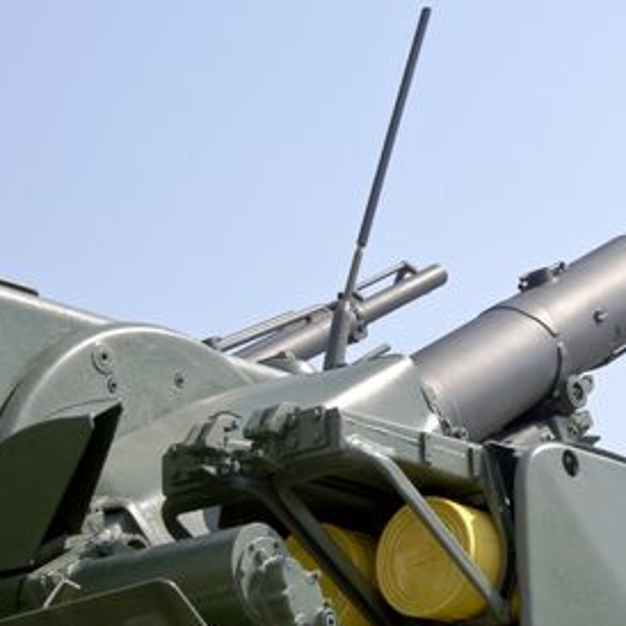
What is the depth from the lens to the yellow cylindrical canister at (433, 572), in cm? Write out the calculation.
Edge pixels: (375, 559), (503, 559)
Actual span across the view ≈ 22.1 cm
Span in the image = 503 − 375 = 128 px
Focal length ≈ 2150 px
Depth = focal length × actual span / span in the image = 2150 × 22.1 / 128 = 371.2 cm
